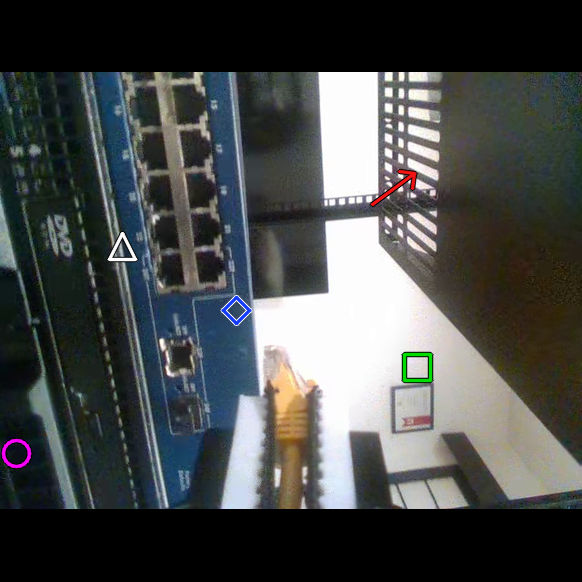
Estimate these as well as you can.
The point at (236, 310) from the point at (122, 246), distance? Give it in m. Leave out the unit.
0.048

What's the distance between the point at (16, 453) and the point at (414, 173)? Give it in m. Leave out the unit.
0.396

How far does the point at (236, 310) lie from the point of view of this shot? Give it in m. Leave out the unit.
0.214

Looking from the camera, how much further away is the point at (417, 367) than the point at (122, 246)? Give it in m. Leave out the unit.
3.732

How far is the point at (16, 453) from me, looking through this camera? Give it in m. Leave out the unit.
0.204

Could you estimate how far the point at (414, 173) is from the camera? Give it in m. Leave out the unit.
0.499

